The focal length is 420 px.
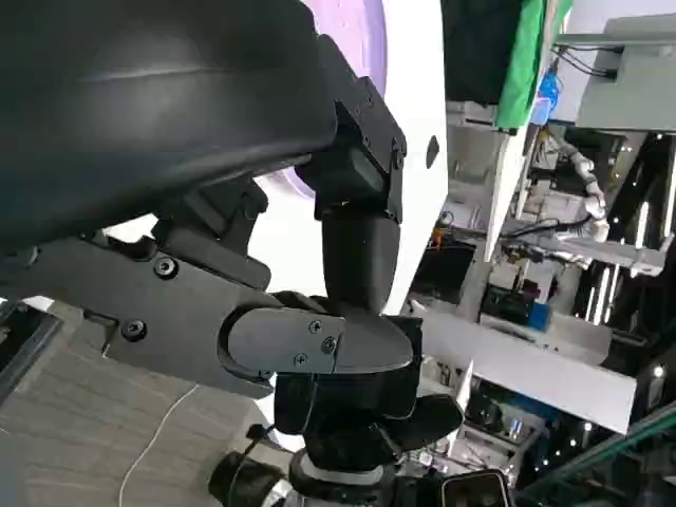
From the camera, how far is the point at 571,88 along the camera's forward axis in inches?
81.53

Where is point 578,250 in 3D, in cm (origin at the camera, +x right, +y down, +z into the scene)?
(128.5, -2.4, 226.4)

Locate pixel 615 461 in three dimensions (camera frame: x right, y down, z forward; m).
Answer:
(2.620, 1.996, 3.965)

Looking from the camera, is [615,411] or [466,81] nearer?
[466,81]

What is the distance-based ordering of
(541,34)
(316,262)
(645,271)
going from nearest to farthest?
(316,262) → (541,34) → (645,271)

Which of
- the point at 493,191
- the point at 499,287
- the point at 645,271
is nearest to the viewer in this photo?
the point at 493,191

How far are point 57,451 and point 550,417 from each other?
4.463m

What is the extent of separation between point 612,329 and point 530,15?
4.596m

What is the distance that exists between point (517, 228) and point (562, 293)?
2.668 metres

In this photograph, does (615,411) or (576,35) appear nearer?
(576,35)

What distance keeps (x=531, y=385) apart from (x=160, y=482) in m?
2.352

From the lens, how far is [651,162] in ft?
13.438

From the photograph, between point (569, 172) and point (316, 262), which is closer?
point (316, 262)

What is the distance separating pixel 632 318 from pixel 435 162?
466.1 cm

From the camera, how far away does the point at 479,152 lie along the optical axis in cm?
244.5

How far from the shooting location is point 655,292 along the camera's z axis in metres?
4.297

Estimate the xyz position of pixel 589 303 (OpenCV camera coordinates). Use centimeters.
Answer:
(268.9, 53.2, 450.8)

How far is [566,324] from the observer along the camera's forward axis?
4.592m

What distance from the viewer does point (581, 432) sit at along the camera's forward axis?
4150 millimetres

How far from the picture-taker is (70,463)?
3.606 feet

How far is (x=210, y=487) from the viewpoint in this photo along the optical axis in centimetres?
173.1

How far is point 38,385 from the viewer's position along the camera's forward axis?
3.186 feet

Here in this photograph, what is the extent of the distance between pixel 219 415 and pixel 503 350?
207.5cm
